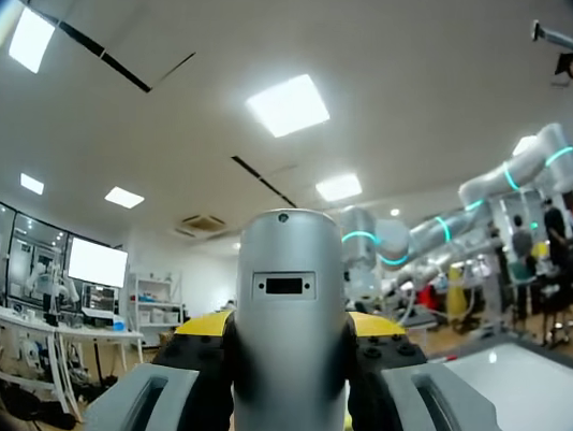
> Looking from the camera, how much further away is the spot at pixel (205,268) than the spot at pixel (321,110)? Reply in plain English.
With the spot at pixel (321,110) set to zero depth, the spot at pixel (205,268) sits at 3.40 m.
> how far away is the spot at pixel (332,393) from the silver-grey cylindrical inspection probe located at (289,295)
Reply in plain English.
In the real scene, the silver-grey cylindrical inspection probe located at (289,295) and the spot at pixel (332,393) are separated by 0.05 m, point to point.
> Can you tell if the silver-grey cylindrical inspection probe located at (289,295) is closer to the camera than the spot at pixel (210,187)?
yes
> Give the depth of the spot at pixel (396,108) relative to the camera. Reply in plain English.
Looking through the camera, the spot at pixel (396,108) is about 1.96 m away.
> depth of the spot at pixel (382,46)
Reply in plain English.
From the viewpoint of this photo, the spot at pixel (382,46) is 1.32 m away.
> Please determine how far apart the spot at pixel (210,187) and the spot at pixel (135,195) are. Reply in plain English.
A string stretched from the spot at pixel (210,187) to the spot at pixel (135,195) would measure 1.29 m.
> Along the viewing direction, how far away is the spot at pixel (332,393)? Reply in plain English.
From the viewpoint of this photo, the spot at pixel (332,393) is 0.07 m away.
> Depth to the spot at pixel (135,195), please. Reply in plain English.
Measured from the camera, the spot at pixel (135,195) is 3.01 m away.
